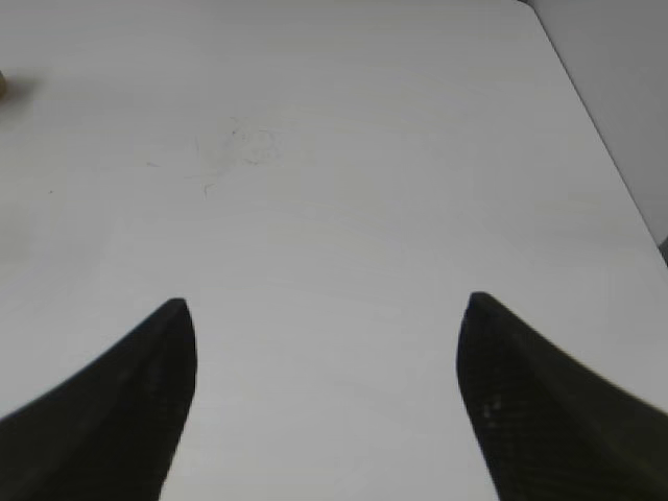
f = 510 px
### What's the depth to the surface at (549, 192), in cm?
Maybe 43.8 cm.

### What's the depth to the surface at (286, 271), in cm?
Maybe 37.7 cm.

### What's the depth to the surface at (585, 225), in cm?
Maybe 41.8 cm.

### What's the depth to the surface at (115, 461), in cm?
Maybe 7.7 cm.

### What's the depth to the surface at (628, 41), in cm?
Maybe 44.5 cm.

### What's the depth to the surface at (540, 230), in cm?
Maybe 41.3 cm.

